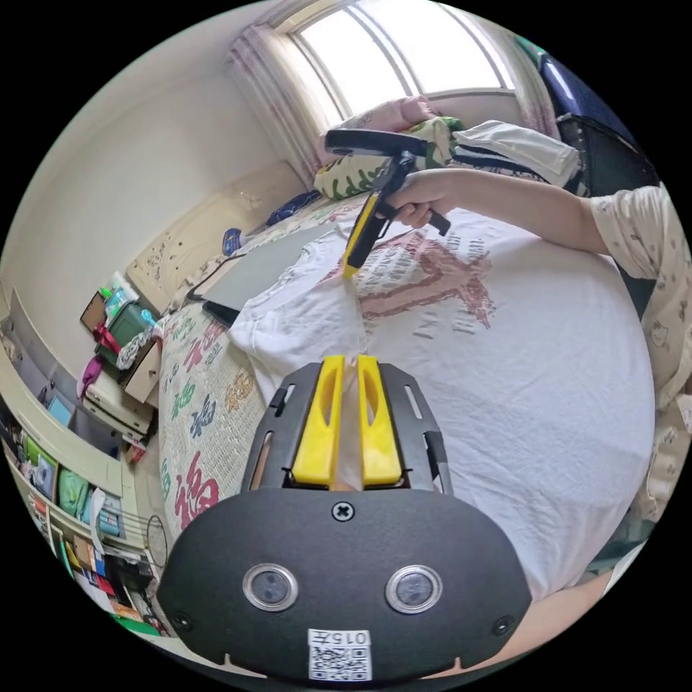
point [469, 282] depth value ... 0.298 m.
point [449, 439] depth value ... 0.191 m.
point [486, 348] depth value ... 0.228 m.
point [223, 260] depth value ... 1.880 m.
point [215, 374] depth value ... 0.486 m.
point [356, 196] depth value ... 1.379 m.
